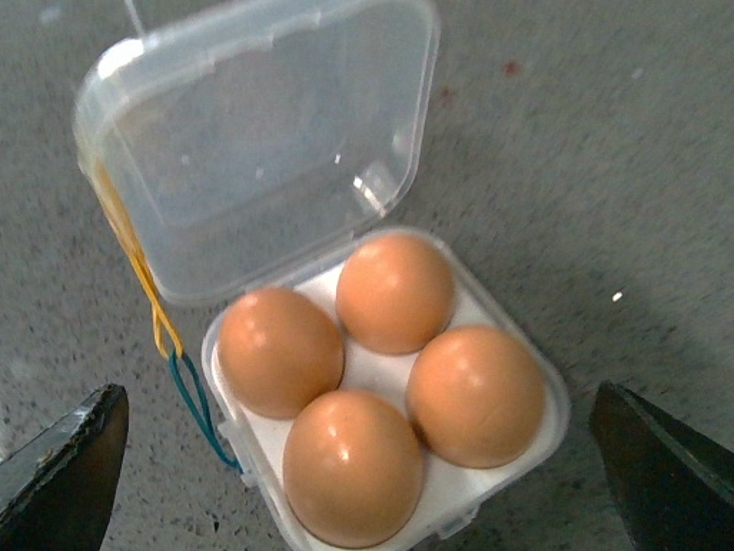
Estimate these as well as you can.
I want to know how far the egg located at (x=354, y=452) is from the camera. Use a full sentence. Looking through the camera, the egg located at (x=354, y=452) is about 0.153 m away.
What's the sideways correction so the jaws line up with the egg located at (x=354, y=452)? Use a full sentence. Taken left-right from the claw, the egg located at (x=354, y=452) is located 0.006 m to the right.
